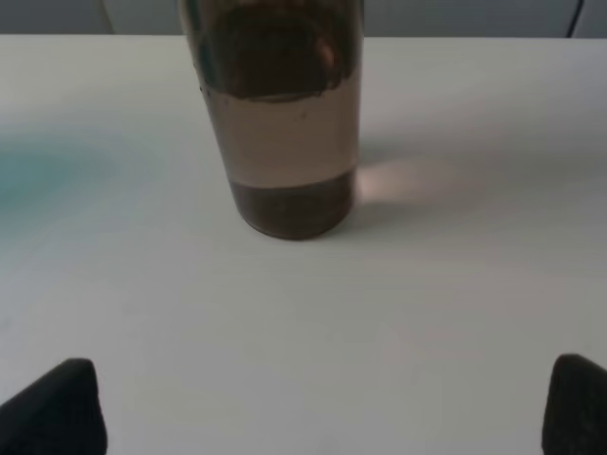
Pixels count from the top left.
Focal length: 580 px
<question>In terms of depth, which comes first from the camera: the spot at x=414, y=406 or the spot at x=542, y=155?
[1] the spot at x=414, y=406 [2] the spot at x=542, y=155</question>
<answer>[1]</answer>
<question>In terms of depth, which comes first from the camera: the spot at x=487, y=306 or the spot at x=154, y=201?
[1] the spot at x=487, y=306 [2] the spot at x=154, y=201</question>
<answer>[1]</answer>
<question>Compute the depth of the spot at x=432, y=321 in camera coordinates.
[1] 16.3 inches [2] 27.3 inches [3] 5.8 inches [4] 9.7 inches</question>
<answer>[4]</answer>
<question>Please report the distance between the lens and the spot at x=346, y=328.
[1] 9.7 inches [2] 4.4 inches [3] 21.3 inches</question>
<answer>[1]</answer>
<question>Measure the spot at x=154, y=201 to the spot at x=487, y=306, straight line.
[1] 4.0 inches [2] 7.0 inches [3] 2.2 inches</question>
<answer>[2]</answer>
